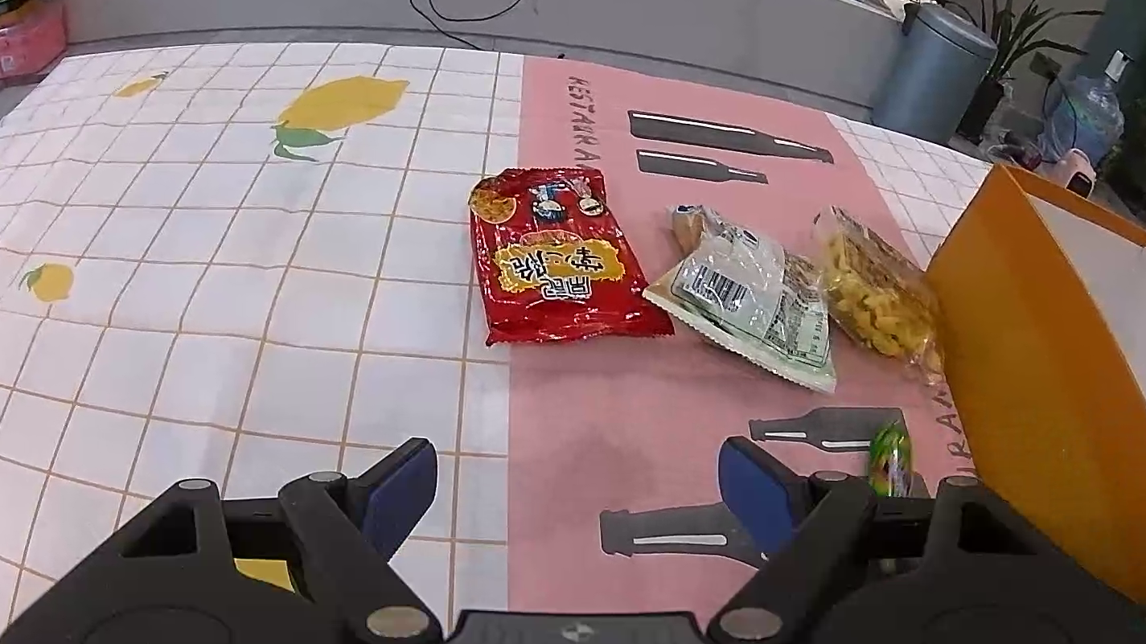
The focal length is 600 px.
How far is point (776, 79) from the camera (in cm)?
146.8
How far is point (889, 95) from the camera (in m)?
1.400
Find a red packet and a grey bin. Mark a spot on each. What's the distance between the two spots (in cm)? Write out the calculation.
Red packet: at (558, 271), depth ≈ 27.5 cm
Grey bin: at (942, 60), depth ≈ 121.6 cm
Difference in the image plane ≈ 110.4 cm
Depth difference = 121.6 - 27.5 = 94.1 cm
Straight-line distance = sqrt(difference in the image plane^2 + depth difference^2) = sqrt(110.4^2 + 94.1^2) = 145.1 cm
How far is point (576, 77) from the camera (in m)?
0.464
